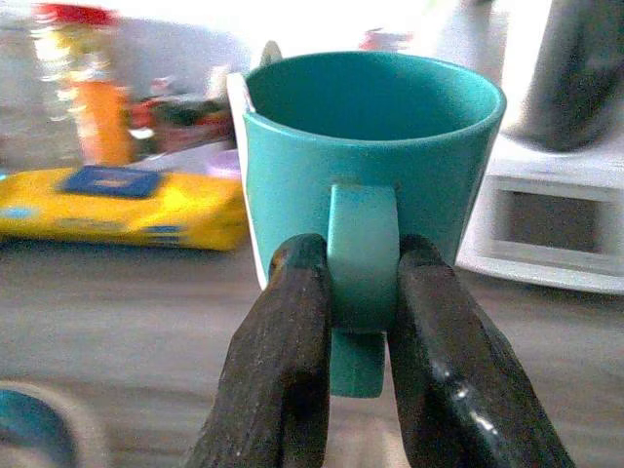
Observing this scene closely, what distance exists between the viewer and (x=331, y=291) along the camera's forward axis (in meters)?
0.077

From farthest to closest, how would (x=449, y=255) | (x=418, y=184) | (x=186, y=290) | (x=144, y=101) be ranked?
(x=144, y=101)
(x=186, y=290)
(x=449, y=255)
(x=418, y=184)

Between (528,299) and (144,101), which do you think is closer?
(528,299)

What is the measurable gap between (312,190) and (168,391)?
0.538ft

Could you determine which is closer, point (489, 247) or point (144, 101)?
point (489, 247)

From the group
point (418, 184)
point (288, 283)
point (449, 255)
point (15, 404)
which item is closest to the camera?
point (288, 283)

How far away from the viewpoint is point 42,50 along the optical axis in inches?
22.73

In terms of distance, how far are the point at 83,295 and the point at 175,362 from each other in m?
0.108

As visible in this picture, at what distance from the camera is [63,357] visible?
227 millimetres

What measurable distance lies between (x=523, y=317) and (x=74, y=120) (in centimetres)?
52.7

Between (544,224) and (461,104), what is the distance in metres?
0.236

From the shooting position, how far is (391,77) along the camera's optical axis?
14.7 centimetres

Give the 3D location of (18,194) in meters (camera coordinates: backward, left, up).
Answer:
(-0.359, 0.267, 0.031)

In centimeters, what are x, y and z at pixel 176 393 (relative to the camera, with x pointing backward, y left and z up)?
(-20.6, 7.0, -8.7)

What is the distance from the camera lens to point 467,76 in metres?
0.131

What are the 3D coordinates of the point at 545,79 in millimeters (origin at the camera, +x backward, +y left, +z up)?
(-334, -203, 128)

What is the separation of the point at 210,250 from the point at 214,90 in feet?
1.104

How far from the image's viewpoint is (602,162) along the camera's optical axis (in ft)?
1.083

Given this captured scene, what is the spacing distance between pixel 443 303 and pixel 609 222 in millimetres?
334

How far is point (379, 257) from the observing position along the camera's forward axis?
0.080 m

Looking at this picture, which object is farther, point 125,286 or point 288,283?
point 125,286

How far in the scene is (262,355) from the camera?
0.059 m

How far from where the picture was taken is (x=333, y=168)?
0.299 ft
